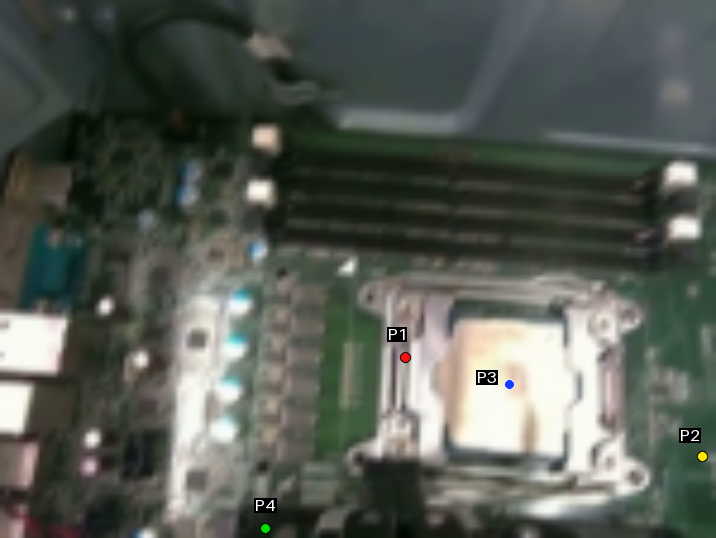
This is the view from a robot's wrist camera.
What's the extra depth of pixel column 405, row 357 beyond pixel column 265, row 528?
7.2 cm.
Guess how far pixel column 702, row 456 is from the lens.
18.0 cm.
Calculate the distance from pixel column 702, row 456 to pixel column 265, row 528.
15.8 cm.
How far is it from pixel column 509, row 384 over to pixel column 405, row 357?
3.6 cm.
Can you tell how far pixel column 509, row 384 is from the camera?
17.5 cm.
